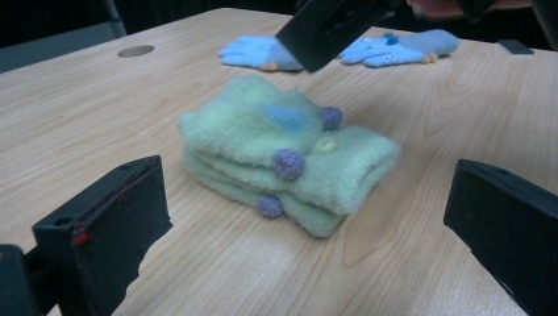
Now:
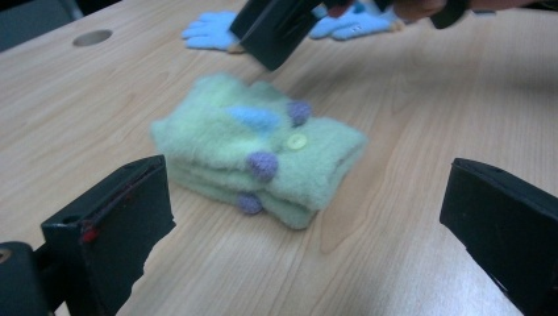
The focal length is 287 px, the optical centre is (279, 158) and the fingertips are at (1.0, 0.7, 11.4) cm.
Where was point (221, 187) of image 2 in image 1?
[242, 186]
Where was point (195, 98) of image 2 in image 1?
[227, 95]
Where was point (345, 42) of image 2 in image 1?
[377, 69]
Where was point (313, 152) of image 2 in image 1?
[344, 154]
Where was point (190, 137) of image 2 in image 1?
[218, 128]
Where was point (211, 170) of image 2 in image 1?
[235, 164]
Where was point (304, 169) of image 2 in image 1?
[333, 170]
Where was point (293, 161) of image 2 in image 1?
[321, 163]
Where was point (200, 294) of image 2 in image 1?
[207, 294]
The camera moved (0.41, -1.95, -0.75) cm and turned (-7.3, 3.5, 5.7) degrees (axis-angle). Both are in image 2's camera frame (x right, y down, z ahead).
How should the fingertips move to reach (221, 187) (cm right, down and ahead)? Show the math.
Match in image 1: (242, 186)
Lens distortion: small
Corrected for the turn = (242, 186) rotated by (7.3, -3.5, -5.7) degrees = (225, 154)
Parallax in y = 154 - 187 = -33 px
Pixels from centre = 154 - 158 = -4 px
Depth = (focal length * move down - pixels from centre * move ahead) / parallax = (287 * (-1.95) - (-4) * (-0.75)) / (-33) = (-559.65 - 3) / (-33) = -562.65 / (-33) = 17.1 cm
Right of the camera = (x - centre x) * depth / focal length = (221 - 279) * 17.1 / 287 = -3.5 cm
Down from the camera = (y - centre y) * depth / focal length = (187 - 158) * 17.1 / 287 = 1.7 cm
From the fingertips = (right, down, depth) - fingertips = (-3.5, 1.7, 17.1) - (1.0, 0.7, 11.4) = (-4.5, 1.0, 5.7) cm
Between the fingers? no
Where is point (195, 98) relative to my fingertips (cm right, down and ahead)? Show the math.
Match in image 1: (227, 95)
Lens distortion: small
Corrected for the turn = (227, 95) rotated by (7.3, -3.5, -5.7) degrees = (198, 61)
Parallax in y = 61 - 98 = -37 px
Pixels from centre = 61 - 158 = -97 px
Depth = (focal length * move down - pixels from centre * move ahead) / parallax = (287 * (-1.95) - (-97) * (-0.75)) / (-37) = (-559.65 - 72.75) / (-37) = -632.4 / (-37) = 17.1 cm
Right of the camera = (x - centre x) * depth / focal length = (195 - 279) * 17.1 / 287 = -5.0 cm
Down from the camera = (y - centre y) * depth / focal length = (98 - 158) * 17.1 / 287 = -3.6 cm
From the fingertips = (right, down, depth) - fingertips = (-5.0, -3.6, 17.1) - (1.0, 0.7, 11.4) = (-6.0, -4.3, 5.7) cm
Between the fingers? no
